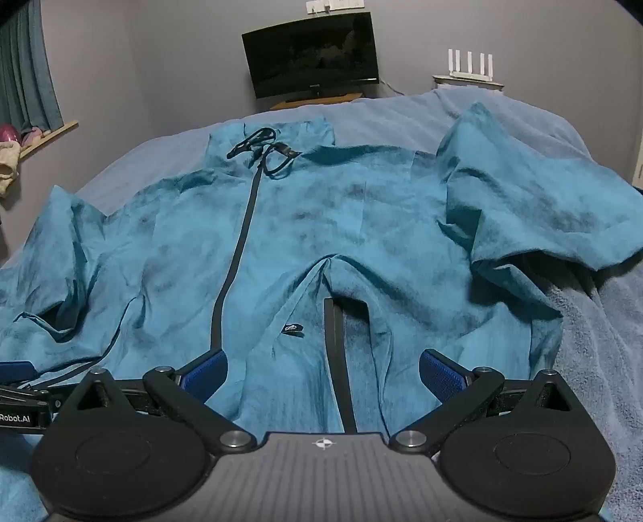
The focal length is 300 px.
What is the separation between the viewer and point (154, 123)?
2.065 m

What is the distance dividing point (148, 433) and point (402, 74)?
80.61 inches

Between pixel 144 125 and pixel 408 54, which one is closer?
pixel 408 54

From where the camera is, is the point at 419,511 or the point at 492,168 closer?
the point at 419,511

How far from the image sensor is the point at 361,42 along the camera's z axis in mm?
1334

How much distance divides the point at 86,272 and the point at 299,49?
5.837ft

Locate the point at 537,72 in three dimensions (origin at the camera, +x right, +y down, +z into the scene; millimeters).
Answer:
(1376, -1357, 1242)

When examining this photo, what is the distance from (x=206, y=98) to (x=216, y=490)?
2.523 metres

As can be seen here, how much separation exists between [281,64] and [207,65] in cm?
70.7

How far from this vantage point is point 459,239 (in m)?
0.199

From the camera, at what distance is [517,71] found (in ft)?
4.246

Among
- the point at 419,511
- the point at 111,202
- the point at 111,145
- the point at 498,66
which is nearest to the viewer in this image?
the point at 419,511

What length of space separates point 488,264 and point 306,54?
6.129ft

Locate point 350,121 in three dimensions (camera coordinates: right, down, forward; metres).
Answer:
(0.059, -0.420, 0.723)

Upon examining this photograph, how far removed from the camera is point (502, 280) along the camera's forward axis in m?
0.160

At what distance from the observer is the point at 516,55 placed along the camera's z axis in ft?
4.006

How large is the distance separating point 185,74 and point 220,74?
34.2 centimetres

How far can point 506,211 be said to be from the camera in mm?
167

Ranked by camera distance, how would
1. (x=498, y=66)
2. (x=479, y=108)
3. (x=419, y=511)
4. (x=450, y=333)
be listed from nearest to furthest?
(x=419, y=511) → (x=450, y=333) → (x=479, y=108) → (x=498, y=66)

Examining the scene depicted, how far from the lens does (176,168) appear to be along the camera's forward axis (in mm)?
657

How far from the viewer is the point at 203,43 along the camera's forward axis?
1571 millimetres

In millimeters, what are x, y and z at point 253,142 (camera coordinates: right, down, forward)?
(-131, -236, 472)

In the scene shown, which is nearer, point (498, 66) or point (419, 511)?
point (419, 511)
